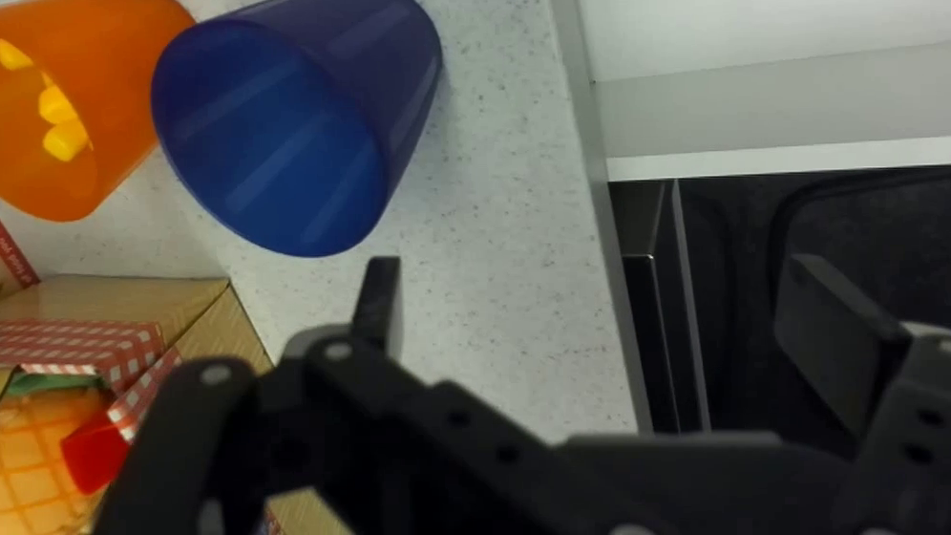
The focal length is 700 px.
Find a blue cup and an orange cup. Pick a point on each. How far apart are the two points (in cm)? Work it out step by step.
Blue cup: pixel (296, 79), depth ≈ 25.7 cm
Orange cup: pixel (88, 39), depth ≈ 23.3 cm
Difference across the image ≈ 6.4 cm
Depth difference = 25.7 - 23.3 = 2.4 cm
Total distance = √(difference across the image² + depth difference²) = √(6.4² + 2.4²) = 6.8 cm
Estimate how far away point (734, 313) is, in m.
1.236
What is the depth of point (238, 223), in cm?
22.1
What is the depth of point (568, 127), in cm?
25.1
